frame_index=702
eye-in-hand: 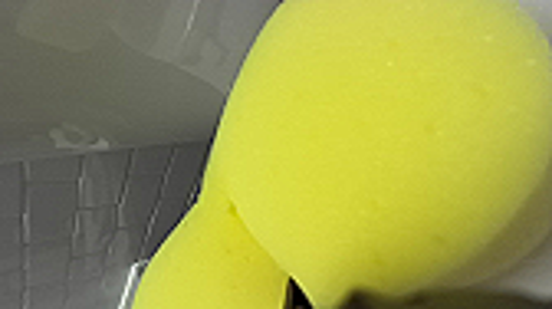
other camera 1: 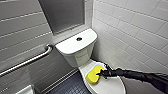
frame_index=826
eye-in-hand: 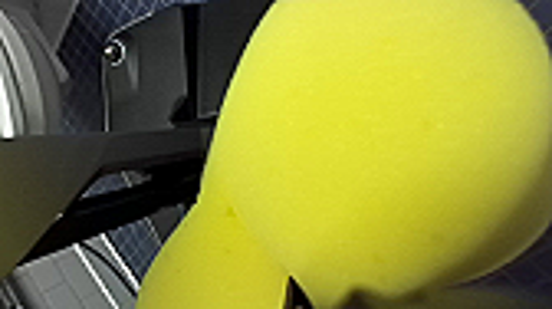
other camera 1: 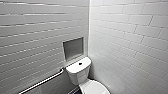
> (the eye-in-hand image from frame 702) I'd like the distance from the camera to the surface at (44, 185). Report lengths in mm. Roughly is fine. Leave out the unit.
487
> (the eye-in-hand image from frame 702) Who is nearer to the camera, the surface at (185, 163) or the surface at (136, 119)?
surface at (136, 119)
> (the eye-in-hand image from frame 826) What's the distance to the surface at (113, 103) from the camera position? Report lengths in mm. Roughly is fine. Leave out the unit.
630
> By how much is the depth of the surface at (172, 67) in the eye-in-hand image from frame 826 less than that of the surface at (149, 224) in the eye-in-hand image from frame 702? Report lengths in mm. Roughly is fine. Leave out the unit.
132
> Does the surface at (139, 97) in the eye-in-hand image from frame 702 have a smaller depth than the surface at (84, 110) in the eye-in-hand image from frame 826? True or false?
True.
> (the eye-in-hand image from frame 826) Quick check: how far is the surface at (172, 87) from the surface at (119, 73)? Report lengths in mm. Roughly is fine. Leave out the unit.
153
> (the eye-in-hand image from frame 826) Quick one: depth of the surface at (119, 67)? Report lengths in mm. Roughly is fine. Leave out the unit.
611
